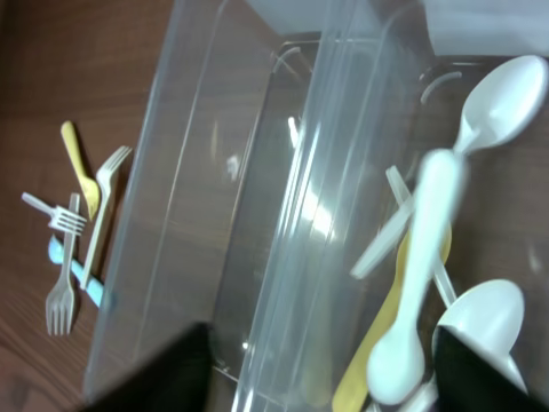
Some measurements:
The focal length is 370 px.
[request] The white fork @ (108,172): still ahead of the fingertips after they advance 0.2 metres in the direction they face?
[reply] yes
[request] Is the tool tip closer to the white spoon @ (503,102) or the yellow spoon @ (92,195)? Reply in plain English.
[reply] Closest is the white spoon.
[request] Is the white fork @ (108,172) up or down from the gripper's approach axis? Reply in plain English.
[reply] It's down.
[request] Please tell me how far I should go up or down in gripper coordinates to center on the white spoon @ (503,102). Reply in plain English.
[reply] You'd move 0.037 metres up.
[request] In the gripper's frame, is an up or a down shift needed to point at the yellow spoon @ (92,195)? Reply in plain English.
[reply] Move down.
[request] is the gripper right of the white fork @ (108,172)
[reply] yes
